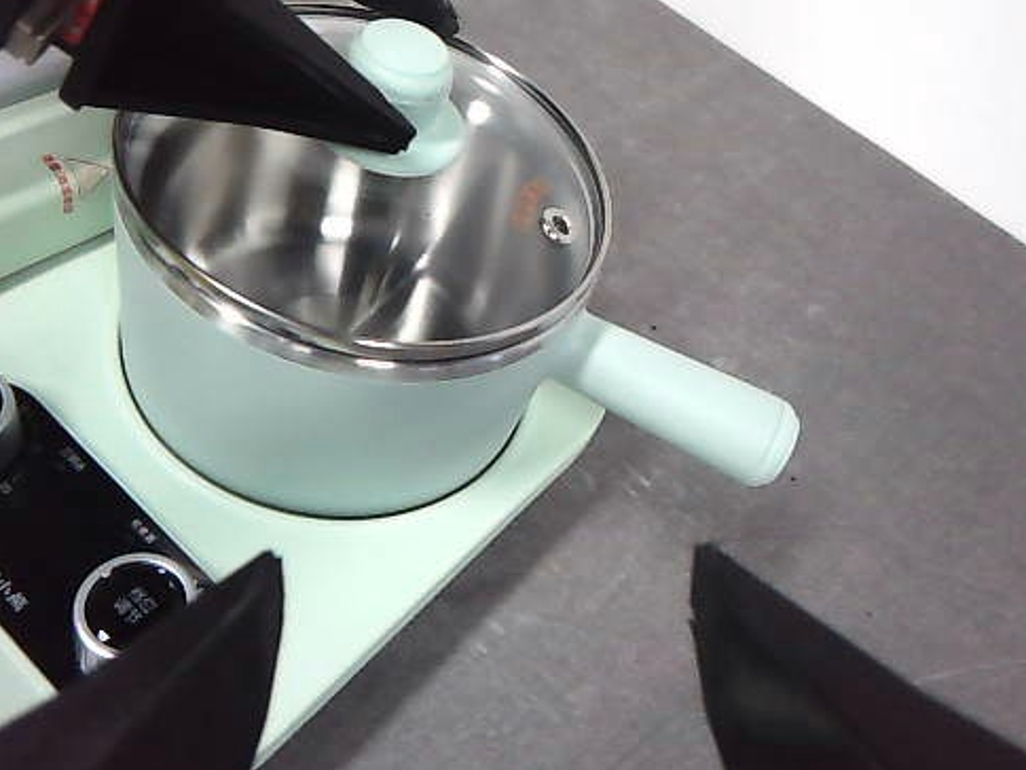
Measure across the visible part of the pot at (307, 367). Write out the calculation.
Actual size: about 14.8 cm
Edges: (430, 33), (467, 480)
Size in pixels = sqrt((467 - 430)^2 + (480 - 33)^2) = 449 px
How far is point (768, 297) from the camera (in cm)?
55.1
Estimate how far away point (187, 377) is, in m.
0.283
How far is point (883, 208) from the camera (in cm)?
64.0
